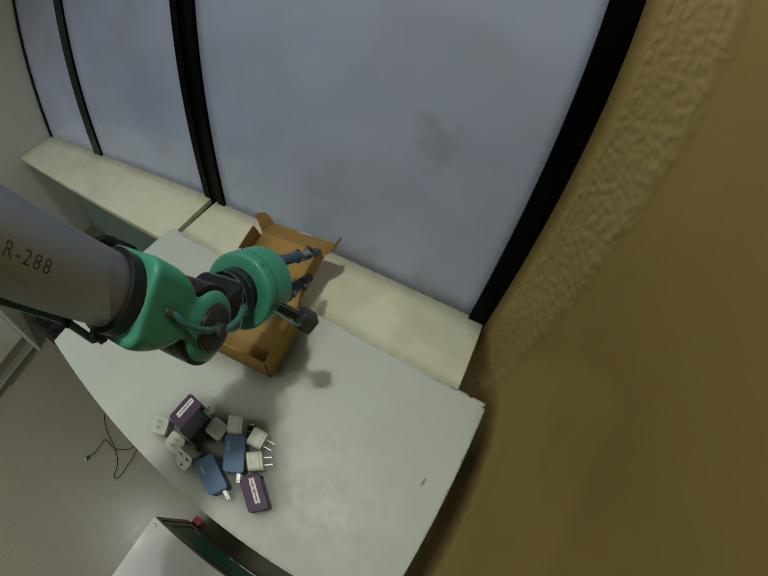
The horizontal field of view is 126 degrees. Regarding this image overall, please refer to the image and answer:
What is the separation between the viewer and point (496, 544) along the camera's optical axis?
31.4 cm

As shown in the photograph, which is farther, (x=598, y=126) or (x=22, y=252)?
(x=598, y=126)

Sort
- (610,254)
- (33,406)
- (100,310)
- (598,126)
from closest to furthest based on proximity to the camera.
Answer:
(100,310) < (610,254) < (598,126) < (33,406)

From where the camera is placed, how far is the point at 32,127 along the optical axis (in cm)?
106.5

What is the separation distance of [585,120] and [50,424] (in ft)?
6.95

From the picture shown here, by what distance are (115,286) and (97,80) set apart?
121.7 centimetres

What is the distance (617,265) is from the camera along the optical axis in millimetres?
332

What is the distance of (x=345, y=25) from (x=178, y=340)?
510mm

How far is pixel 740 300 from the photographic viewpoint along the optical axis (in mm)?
140

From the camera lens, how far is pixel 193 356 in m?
0.28

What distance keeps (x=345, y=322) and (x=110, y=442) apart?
1.25m

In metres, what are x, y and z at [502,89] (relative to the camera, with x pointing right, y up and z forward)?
(0.170, 0.284, 0.425)

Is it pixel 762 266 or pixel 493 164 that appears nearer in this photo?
pixel 762 266

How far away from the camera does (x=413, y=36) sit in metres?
0.42

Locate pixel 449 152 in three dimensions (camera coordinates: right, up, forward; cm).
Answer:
(10.8, 22.3, 53.9)

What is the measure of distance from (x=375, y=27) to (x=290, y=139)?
12.24 inches

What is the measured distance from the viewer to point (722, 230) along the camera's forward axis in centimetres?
17.2

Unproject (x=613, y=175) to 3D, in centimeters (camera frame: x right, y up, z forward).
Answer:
(27.7, 13.6, 34.4)

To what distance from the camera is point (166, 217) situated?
0.88 meters

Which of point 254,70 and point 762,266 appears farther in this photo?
point 254,70

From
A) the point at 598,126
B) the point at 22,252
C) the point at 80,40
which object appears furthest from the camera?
the point at 80,40

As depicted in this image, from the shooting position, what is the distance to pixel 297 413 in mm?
586

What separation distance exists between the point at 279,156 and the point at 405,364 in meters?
0.52
